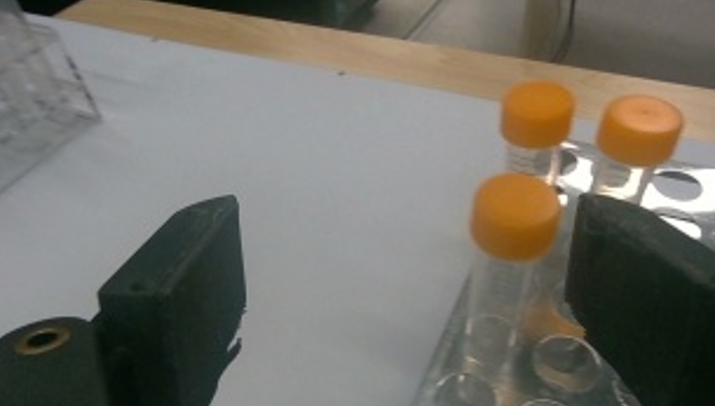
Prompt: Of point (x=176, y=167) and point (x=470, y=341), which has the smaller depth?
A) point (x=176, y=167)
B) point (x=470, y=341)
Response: B

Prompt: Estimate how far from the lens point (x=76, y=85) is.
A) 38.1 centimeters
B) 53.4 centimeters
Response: A

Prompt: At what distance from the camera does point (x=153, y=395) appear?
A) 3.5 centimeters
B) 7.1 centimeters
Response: B

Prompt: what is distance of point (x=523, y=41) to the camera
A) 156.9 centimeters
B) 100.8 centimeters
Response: A

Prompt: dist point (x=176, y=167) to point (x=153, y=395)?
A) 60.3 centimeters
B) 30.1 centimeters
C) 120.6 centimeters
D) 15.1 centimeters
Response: B

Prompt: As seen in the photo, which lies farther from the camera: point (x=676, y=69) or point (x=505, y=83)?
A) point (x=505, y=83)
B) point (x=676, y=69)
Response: B

